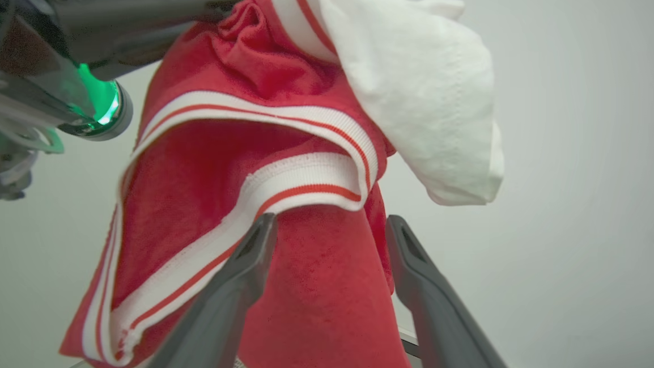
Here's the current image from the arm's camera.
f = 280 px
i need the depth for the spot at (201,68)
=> 4.9 inches.
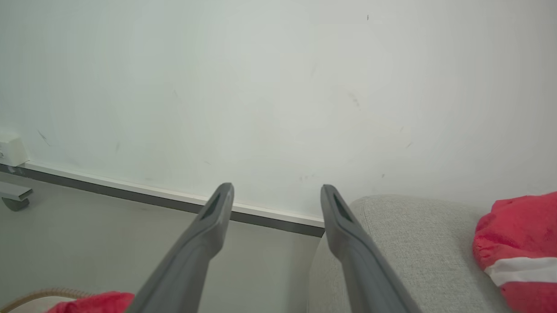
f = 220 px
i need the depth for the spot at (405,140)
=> 21.2 inches.
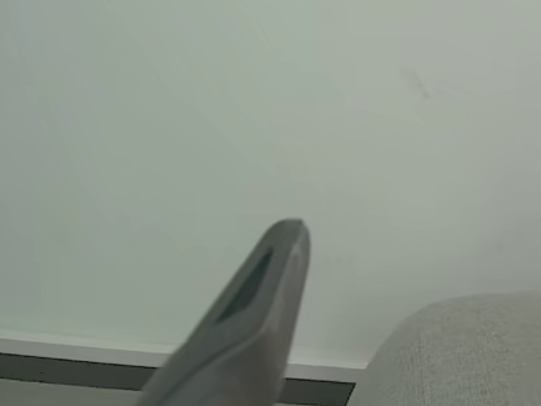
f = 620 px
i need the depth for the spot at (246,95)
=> 25.0 inches.
